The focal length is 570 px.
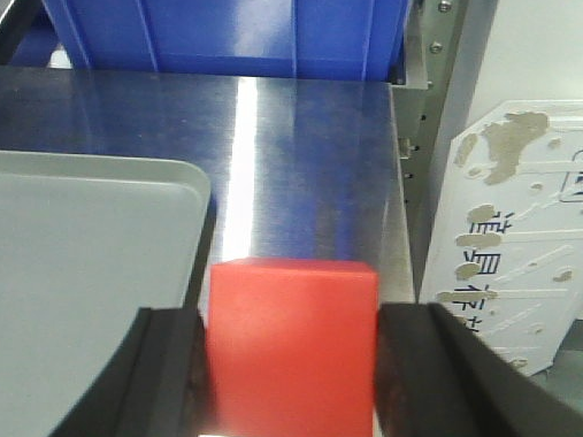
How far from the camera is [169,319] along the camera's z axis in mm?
108

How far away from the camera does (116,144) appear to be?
47.0cm

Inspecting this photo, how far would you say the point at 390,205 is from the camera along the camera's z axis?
419mm

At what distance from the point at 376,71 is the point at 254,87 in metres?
0.121

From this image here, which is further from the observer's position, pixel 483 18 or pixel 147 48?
pixel 483 18

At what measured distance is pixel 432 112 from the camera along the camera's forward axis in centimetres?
72.4

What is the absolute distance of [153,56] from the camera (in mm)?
539

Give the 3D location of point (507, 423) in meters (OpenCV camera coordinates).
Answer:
(0.028, 0.026, 0.076)

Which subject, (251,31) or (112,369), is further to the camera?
(251,31)

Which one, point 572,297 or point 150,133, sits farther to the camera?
point 572,297

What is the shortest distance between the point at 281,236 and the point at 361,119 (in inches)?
6.16

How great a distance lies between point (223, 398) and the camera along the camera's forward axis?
11.1 cm

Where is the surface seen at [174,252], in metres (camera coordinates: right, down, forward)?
(-0.077, 0.022, 0.378)

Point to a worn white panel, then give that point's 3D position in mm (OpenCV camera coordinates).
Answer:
(542, 234), at (411, 25, 948)

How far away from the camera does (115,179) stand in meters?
0.426

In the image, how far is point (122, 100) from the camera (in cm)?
51.6

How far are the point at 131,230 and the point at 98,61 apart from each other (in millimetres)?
242

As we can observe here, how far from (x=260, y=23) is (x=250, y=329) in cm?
45.0

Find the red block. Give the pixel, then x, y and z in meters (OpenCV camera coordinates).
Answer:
(292, 346), at (0.000, 0.024, 0.109)
